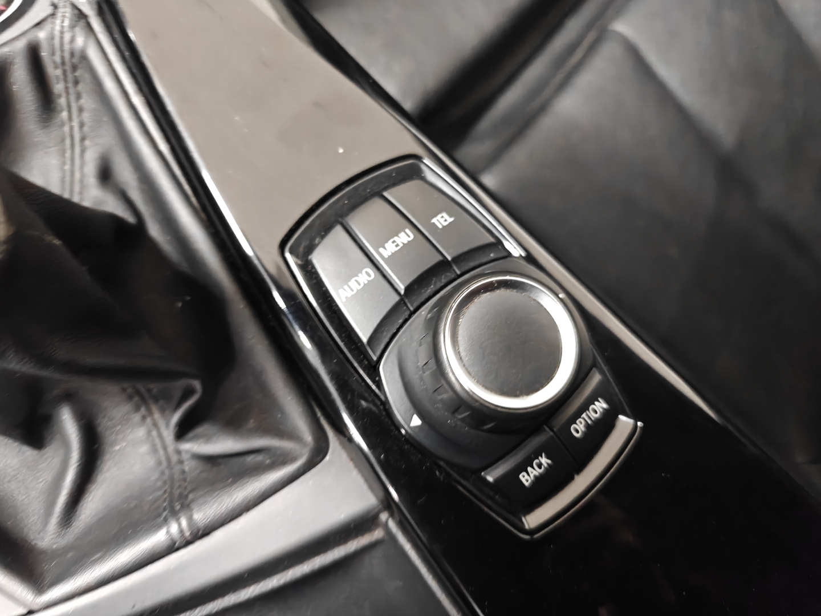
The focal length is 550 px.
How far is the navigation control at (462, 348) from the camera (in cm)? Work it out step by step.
Opposite edges: (325, 202), (599, 486)
Real size ≈ 11.8 cm
Apparent size = √((599 - 325)² + (486 - 202)²) = 395 px
Distance from the camera = focal length × real size / apparent size = 550 × 11.8 / 395 = 16.4 cm
